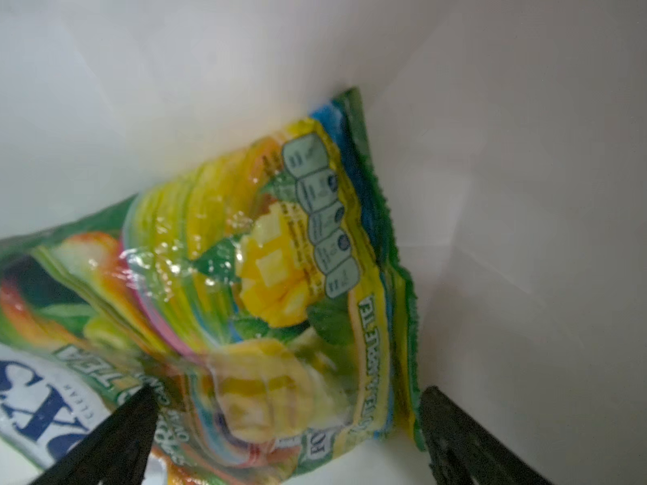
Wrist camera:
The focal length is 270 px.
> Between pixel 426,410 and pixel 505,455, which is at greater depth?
Pixel 426,410.
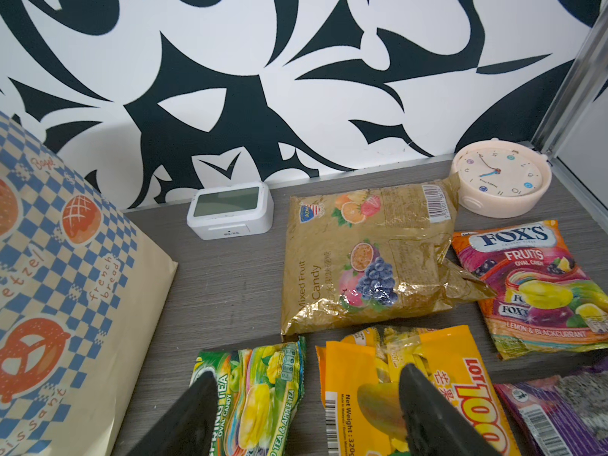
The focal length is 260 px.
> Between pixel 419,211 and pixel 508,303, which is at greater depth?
Pixel 419,211.
